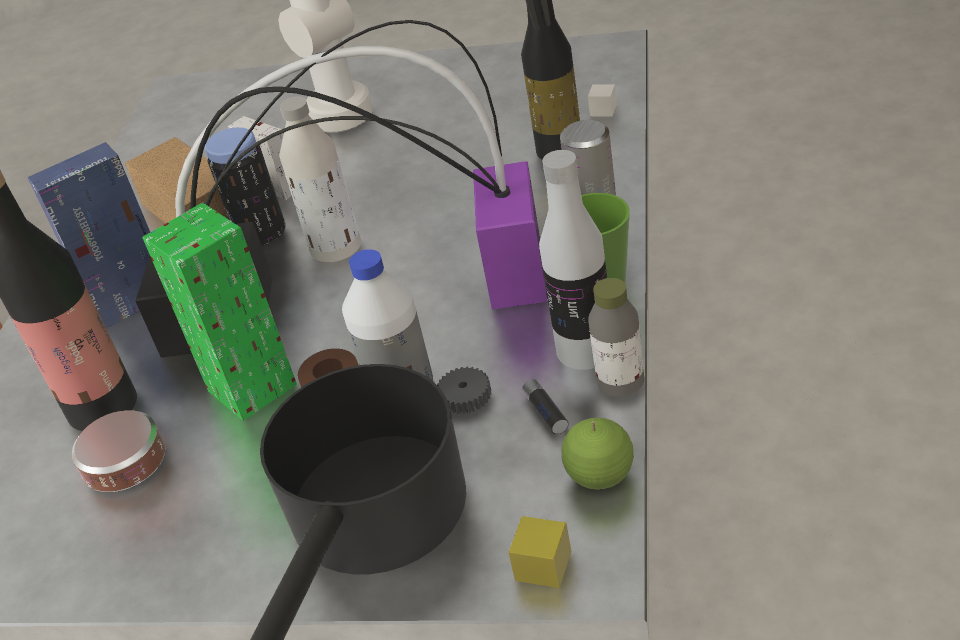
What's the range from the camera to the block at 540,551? ~98.0 cm.
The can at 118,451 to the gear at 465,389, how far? ~34.3 cm.
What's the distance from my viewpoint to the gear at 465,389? ~117.7 cm.
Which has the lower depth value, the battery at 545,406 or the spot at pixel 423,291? The battery at 545,406.
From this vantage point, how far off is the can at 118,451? ~116.0 cm.
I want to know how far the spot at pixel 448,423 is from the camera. ~103.0 cm.
